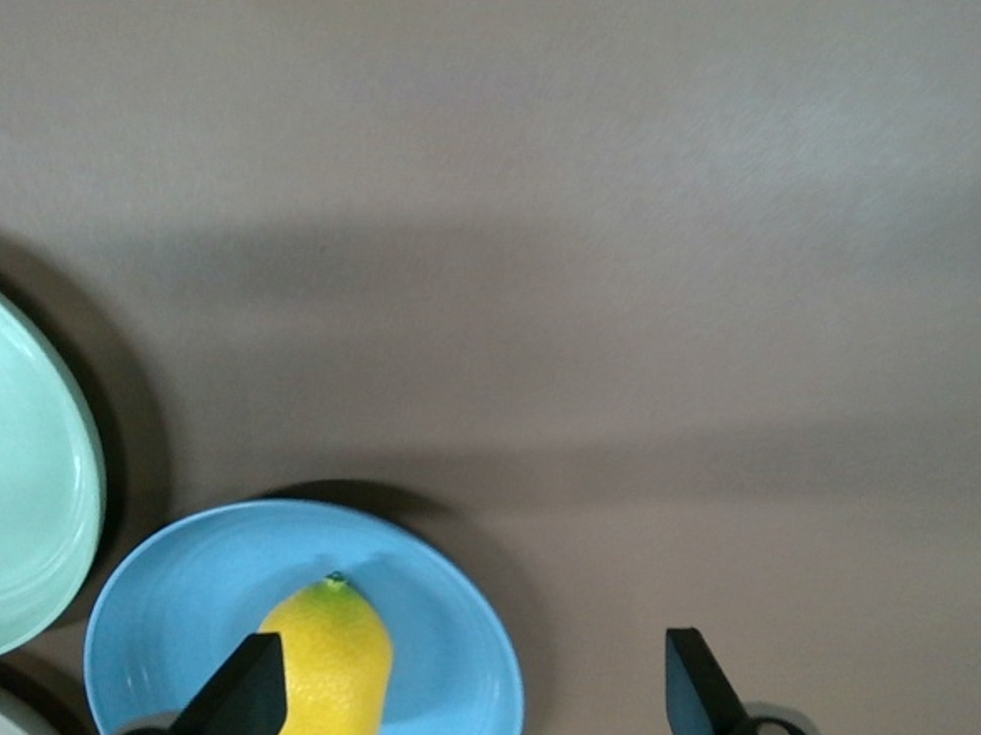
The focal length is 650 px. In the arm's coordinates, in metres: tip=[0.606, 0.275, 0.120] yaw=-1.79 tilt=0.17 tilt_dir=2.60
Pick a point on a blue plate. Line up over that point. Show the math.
Blue plate: at (466, 687)
Going straight down, the gripper lands at: (506, 464)
Error right in the image ≈ -0.019 m
Error up in the image ≈ -0.107 m
Image right, in the arm's axes = (cos(yaw), sin(yaw)) = (cos(-1.79), sin(-1.79)) = (-0.217, -0.976)
Image up, in the arm's axes = (-sin(yaw), cos(yaw)) = (0.976, -0.217)
Move = error right × image right + error up × image up = -0.019 × (-0.217, -0.976) + (-0.107) × (0.976, -0.217) = (-0.100, 0.042) m
New position = tip + move = (0.606, 0.275) + (-0.100, 0.042) = (0.506, 0.317) m
Distance to move = √((-0.100)² + 0.042²) = 0.108 m
Lined up before moving (within 0.02 m)? 0.108 ≥ 0.02, so no
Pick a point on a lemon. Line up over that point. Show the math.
Lemon: at (325, 700)
Going straight down, the gripper lands at: (506, 464)
Error right in the image ≈ -0.066 m
Error up in the image ≈ -0.074 m
Image right, in the arm's axes = (cos(yaw), sin(yaw)) = (cos(-1.79), sin(-1.79)) = (-0.217, -0.976)
Image up, in the arm's axes = (-sin(yaw), cos(yaw)) = (0.976, -0.217)
Move = error right × image right + error up × image up = -0.066 × (-0.217, -0.976) + (-0.074) × (0.976, -0.217) = (-0.058, 0.080) m
New position = tip + move = (0.606, 0.275) + (-0.058, 0.080) = (0.548, 0.355) m
Distance to move = √((-0.058)² + 0.080²) = 0.099 m
Lined up before moving (within 0.02 m)? 0.099 ≥ 0.02, so no
